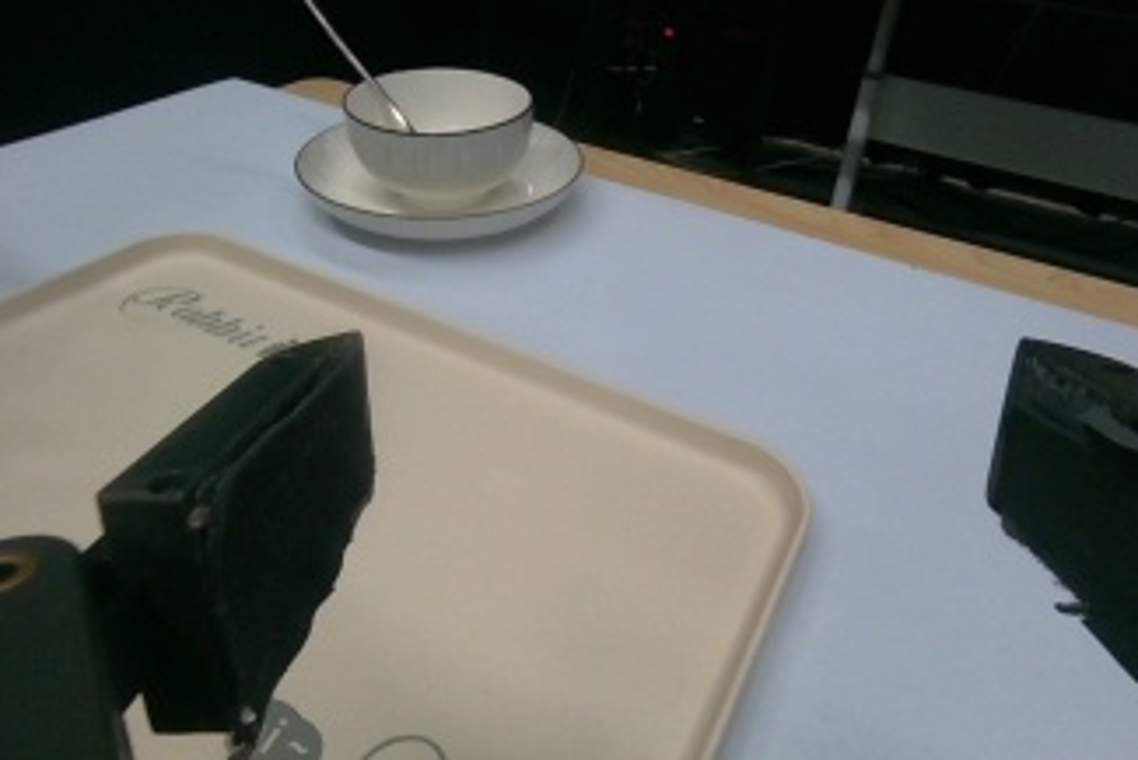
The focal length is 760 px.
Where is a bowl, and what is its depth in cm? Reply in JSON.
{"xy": [442, 162], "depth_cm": 43.0}
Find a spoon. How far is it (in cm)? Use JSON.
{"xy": [397, 106], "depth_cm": 49.3}
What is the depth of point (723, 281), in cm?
44.5
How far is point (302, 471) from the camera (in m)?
0.079
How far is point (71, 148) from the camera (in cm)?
53.5
